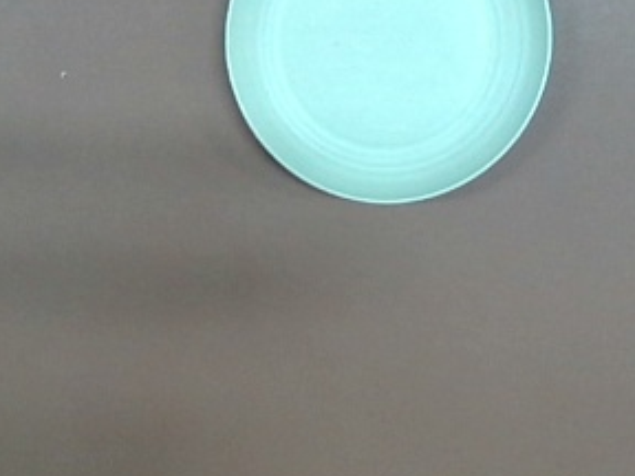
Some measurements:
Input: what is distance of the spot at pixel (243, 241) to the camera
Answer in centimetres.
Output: ~64 centimetres.
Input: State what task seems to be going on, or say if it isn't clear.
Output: Unclear, perhaps approaching a plate
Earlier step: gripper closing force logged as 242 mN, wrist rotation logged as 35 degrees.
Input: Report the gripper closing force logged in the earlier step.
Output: 242 mN
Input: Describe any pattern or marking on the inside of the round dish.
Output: It has faint concentric rings between its rim and its flat centre.
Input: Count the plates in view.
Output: One
